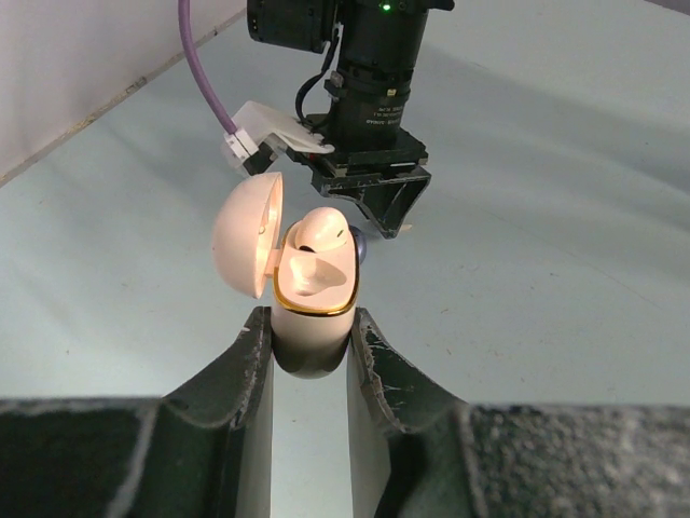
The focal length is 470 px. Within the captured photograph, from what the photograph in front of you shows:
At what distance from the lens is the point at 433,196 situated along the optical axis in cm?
48.2

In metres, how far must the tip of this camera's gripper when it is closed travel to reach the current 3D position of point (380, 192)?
0.26

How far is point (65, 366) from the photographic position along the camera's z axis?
15.54 inches

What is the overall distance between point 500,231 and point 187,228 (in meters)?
0.31

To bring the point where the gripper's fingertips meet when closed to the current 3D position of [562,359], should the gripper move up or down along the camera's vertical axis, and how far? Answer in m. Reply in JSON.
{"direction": "down", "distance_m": 0.066}

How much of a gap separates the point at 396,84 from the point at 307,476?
294 millimetres

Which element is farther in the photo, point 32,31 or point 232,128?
point 32,31

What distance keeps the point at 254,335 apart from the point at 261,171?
0.803ft

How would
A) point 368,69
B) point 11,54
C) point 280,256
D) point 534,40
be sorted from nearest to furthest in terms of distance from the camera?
point 280,256 < point 368,69 < point 11,54 < point 534,40

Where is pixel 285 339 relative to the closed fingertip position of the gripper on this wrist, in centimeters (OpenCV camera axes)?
(-0.7, 0.1, -3.0)

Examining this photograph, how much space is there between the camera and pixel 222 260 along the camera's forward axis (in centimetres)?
11.6

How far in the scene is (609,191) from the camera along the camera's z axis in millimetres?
484

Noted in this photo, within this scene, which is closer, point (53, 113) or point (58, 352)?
point (58, 352)

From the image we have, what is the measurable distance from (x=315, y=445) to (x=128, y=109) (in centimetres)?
45.2

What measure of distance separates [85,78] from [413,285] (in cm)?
45.3

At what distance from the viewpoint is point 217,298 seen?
0.43 m

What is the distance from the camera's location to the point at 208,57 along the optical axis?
1.967 ft

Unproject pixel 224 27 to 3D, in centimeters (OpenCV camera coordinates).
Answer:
(-16.9, -32.4, 64.1)

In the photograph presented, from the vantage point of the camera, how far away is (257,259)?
0.375ft

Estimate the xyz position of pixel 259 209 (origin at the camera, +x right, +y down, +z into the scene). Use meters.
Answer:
(-0.022, -0.013, 0.120)

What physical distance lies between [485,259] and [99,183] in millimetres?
414

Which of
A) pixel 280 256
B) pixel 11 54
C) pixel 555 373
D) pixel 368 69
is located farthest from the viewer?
pixel 11 54

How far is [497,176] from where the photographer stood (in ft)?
1.62

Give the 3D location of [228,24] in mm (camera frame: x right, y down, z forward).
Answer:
(-165, -330, 642)

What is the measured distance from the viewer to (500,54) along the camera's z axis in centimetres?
59.0

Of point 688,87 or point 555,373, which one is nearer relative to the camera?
point 555,373

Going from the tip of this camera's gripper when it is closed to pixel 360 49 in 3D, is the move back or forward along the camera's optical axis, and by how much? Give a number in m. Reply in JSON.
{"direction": "forward", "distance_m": 0.169}
